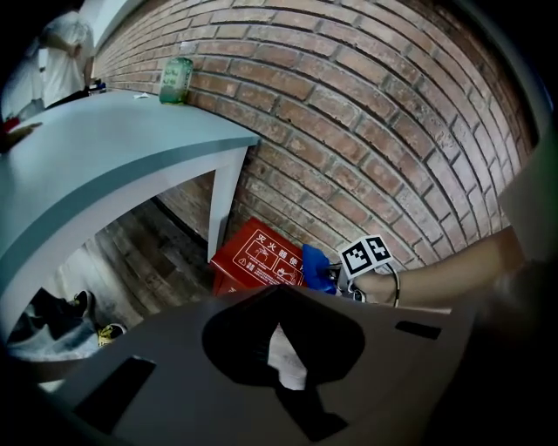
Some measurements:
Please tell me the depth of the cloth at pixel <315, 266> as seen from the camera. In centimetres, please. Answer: 35.6 centimetres
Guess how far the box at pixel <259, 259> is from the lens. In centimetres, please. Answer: 33.8 centimetres
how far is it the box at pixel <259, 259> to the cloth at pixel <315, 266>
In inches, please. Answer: 6.2 inches
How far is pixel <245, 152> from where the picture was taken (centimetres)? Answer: 31.9 centimetres
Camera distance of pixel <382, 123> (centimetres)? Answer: 19.9 centimetres
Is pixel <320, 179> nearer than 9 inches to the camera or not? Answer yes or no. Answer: no
